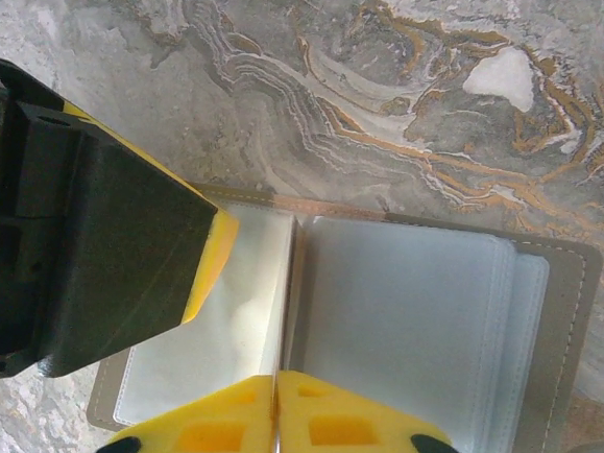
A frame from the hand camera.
Q: distance gripper fingertips→the gray folding card holder at (x=535, y=353) in cm?
A: 8.5
